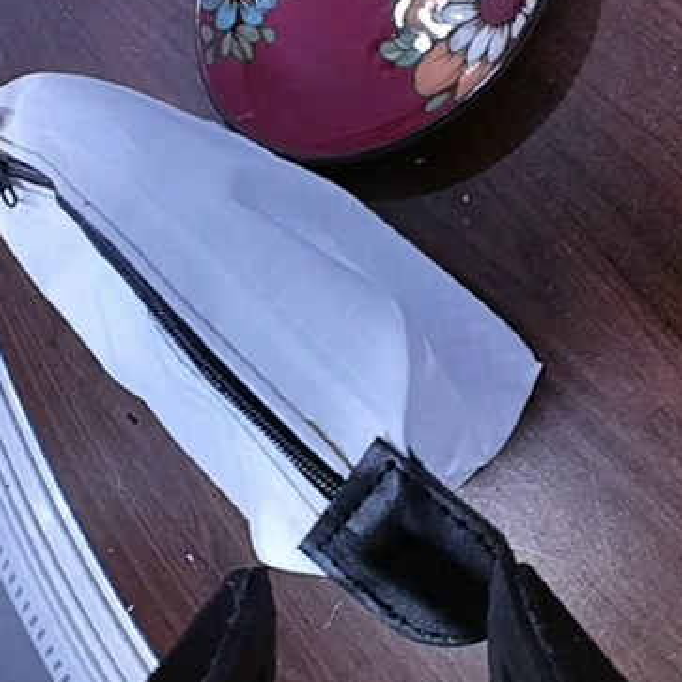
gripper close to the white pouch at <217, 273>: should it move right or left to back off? Right.
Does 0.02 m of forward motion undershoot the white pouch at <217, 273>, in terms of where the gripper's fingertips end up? Yep.
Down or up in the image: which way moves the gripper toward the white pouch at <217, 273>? Up.
